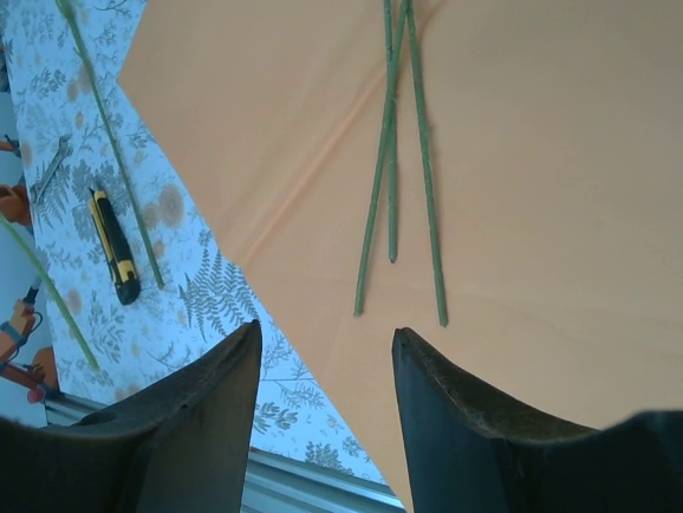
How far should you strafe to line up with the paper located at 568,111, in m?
0.136 to the right

